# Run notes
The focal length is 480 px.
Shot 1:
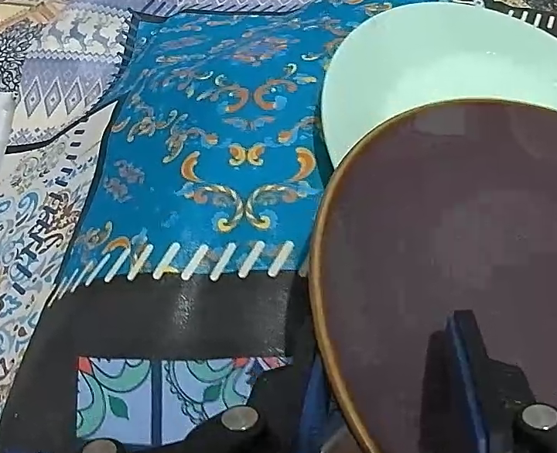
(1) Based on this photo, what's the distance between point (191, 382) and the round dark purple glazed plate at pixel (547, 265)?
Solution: 12.9 cm
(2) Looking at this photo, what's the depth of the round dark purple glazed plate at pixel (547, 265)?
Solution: 15.0 cm
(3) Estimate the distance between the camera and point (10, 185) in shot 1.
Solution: 27.6 cm
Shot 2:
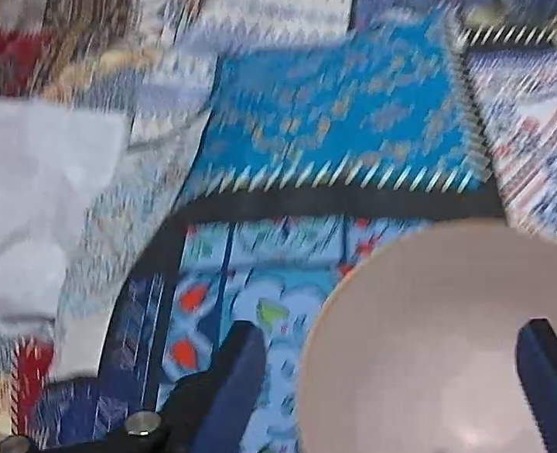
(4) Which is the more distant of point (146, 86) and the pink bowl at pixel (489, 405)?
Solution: Point (146, 86)
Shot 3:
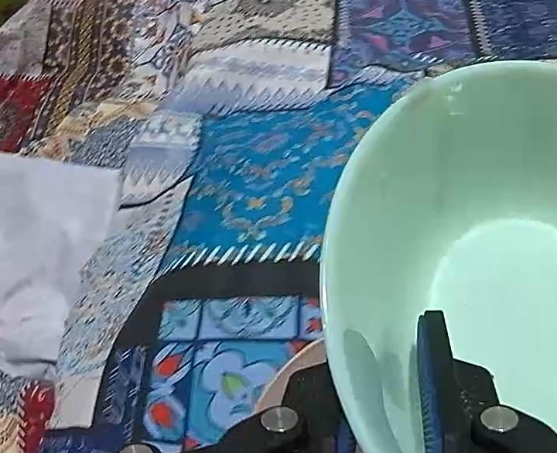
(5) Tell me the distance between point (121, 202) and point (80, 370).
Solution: 23.7 cm
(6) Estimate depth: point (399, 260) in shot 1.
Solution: 13.3 cm
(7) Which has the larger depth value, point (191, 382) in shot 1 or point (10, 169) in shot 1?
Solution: Point (10, 169) in shot 1
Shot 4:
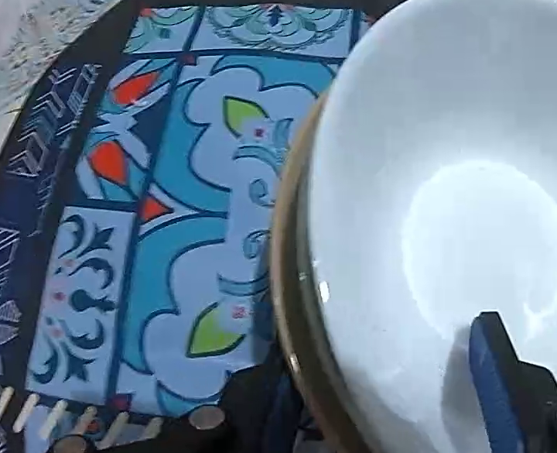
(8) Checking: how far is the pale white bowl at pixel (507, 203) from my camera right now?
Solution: 13.6 cm
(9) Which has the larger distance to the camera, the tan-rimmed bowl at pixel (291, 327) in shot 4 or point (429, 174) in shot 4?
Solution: Point (429, 174) in shot 4
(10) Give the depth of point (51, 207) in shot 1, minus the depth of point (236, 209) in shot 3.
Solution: -11.7 cm
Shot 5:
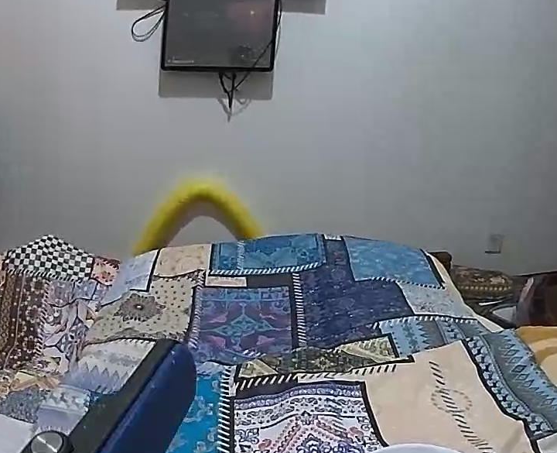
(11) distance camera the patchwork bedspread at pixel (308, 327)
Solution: 86.6 cm
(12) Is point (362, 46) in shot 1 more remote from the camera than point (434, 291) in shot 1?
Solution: Yep
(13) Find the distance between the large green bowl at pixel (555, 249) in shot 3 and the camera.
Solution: 14.0 cm
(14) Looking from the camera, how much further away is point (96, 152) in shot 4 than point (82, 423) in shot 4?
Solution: 3.9 cm
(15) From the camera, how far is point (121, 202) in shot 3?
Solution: 51.8 cm
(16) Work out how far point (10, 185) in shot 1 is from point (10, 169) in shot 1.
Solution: 2.2 cm
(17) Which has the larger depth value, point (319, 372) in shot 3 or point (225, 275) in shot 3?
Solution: Point (225, 275) in shot 3
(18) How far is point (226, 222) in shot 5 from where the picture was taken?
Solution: 179.8 cm
